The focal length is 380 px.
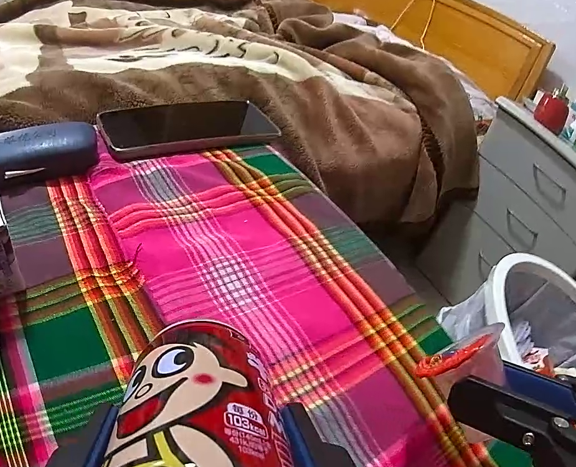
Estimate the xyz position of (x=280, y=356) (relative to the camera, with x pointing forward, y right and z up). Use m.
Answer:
(0.179, -0.003, -0.059)

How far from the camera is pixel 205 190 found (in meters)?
0.27

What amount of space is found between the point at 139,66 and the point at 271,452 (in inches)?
23.93

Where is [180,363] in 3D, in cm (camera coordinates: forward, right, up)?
(10.4, -3.1, -3.8)

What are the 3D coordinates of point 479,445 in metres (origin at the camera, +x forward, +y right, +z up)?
(0.172, 0.114, -0.108)

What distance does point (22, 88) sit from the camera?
38.4 cm

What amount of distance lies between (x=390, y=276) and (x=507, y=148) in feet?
2.54

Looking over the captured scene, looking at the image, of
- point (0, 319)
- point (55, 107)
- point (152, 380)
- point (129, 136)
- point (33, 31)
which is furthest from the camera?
point (33, 31)

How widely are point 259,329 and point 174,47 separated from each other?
75.2cm

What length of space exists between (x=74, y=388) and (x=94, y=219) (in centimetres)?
11.4

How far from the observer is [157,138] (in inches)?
11.64

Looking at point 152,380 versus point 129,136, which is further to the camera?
point 129,136

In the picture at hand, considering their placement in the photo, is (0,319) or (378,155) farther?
(378,155)

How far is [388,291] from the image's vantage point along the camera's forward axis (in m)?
0.24

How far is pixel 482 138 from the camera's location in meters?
0.87

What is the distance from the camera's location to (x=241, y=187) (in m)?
0.28

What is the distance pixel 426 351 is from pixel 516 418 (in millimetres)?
103

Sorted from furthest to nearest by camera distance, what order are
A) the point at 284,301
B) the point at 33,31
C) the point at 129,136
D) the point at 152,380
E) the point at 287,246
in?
the point at 33,31
the point at 129,136
the point at 287,246
the point at 284,301
the point at 152,380

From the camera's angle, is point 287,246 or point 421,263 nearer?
point 287,246

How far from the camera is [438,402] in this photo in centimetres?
18.5

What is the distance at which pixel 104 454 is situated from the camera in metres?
0.08

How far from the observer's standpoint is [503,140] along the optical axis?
814 millimetres
